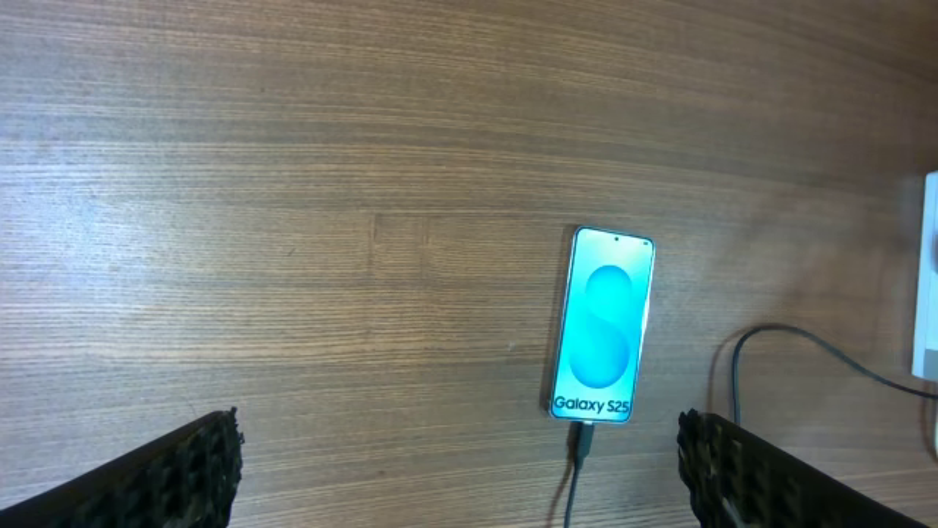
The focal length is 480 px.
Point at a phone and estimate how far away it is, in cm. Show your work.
Pixel: (604, 316)
Edges: (587, 419), (616, 234)
Span in pixels = √((616 - 587)² + (419 - 234)²) = 187 px
Physical span ≈ 14.3 cm
Distance from the camera = focal length · physical span / span in pixels = 480 · 14.3 / 187 = 36.7 cm
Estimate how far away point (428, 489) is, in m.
0.34
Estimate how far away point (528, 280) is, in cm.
35.6
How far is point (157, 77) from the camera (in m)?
0.29
